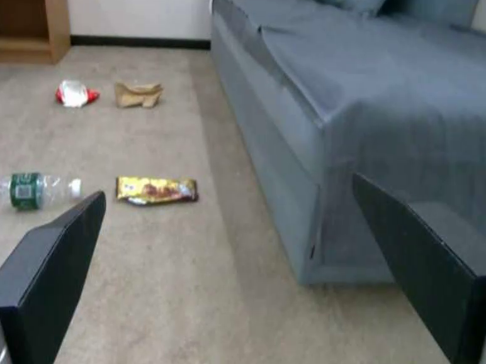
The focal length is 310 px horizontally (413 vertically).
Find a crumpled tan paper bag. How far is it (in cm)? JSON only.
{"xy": [138, 95], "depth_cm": 119.5}
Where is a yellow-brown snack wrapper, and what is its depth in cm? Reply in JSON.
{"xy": [157, 190], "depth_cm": 77.5}
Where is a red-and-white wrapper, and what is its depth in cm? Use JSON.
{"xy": [73, 93], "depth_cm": 116.5}
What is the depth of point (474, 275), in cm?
7.3
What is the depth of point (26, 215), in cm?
69.8
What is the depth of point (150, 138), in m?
1.012
